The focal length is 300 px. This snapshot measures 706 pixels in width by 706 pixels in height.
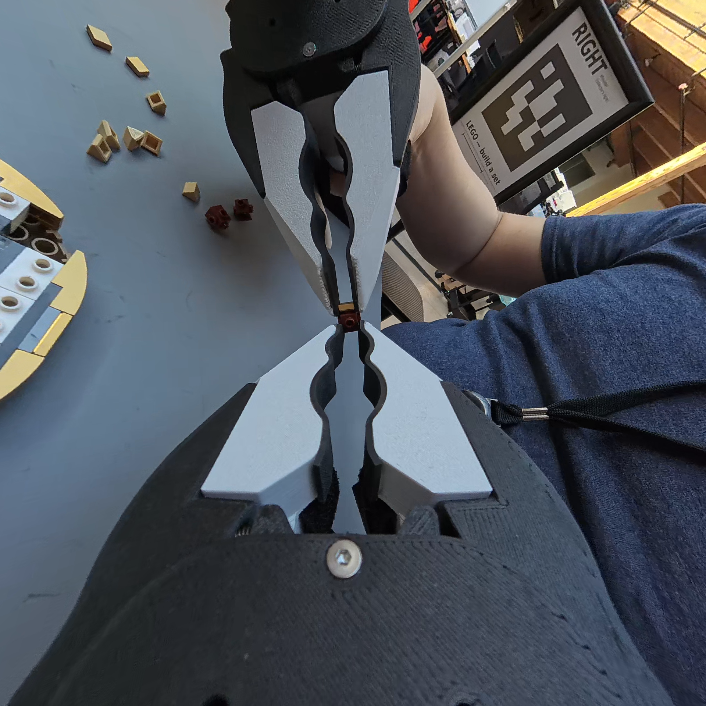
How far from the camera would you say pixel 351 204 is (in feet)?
0.431

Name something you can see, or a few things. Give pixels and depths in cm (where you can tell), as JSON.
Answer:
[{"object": "part-built gold-edged model", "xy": [42, 306], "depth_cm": 9.5}, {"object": "grey desk", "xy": [160, 343], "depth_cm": 13.4}, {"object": "small dark red brick", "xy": [349, 320]}]

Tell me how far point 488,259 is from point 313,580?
0.351 m

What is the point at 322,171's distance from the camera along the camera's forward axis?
172 mm

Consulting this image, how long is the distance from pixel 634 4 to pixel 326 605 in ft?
27.006

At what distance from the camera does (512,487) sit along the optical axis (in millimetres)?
65

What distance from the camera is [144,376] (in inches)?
4.92

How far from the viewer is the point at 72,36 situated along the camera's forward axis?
146 mm

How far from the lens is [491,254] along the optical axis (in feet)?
1.068

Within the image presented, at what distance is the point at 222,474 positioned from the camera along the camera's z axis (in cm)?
6.8

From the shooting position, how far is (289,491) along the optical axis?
0.221 ft

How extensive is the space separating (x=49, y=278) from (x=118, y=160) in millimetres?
85

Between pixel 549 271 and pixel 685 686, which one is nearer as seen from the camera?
pixel 685 686

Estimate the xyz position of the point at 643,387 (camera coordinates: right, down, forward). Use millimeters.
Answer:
(176, 21, 179)

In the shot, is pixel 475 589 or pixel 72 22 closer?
pixel 475 589

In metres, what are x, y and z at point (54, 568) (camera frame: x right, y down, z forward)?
(-0.092, 0.067, 0.092)

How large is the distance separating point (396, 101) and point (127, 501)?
192 millimetres

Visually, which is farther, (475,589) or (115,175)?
(115,175)
